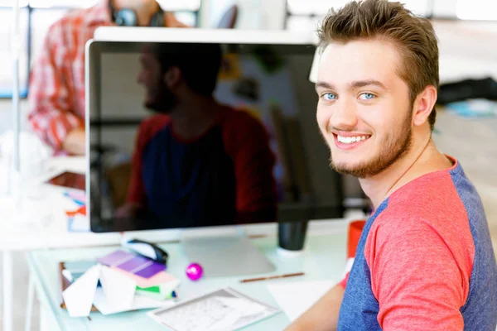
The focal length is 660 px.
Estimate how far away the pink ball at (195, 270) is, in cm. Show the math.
Edges: (194, 262), (194, 281)
Physical size across the line of sight ≈ 4.2 cm
Size in the image = 281 − 262 = 19 px
Distance = focal length × physical size / size in the image = 660 × 4.2 / 19 = 145.9 cm
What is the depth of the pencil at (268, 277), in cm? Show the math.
Edges: (239, 281), (305, 273)
Physical size across the line of sight ≈ 15.2 cm
Size in the image = √((305 − 239)² + (281 − 273)²) = 66 px
Distance = focal length × physical size / size in the image = 660 × 15.2 / 66 = 152.0 cm
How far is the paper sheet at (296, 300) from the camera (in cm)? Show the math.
Edges: (266, 284), (334, 284)
Physical size across the line of sight ≈ 14.8 cm
Size in the image = 334 − 266 = 68 px
Distance = focal length × physical size / size in the image = 660 × 14.8 / 68 = 143.6 cm
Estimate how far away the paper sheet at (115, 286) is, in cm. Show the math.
Edges: (114, 269), (114, 312)
Physical size across the line of sight ≈ 8.7 cm
Size in the image = 312 − 269 = 43 px
Distance = focal length × physical size / size in the image = 660 × 8.7 / 43 = 133.5 cm
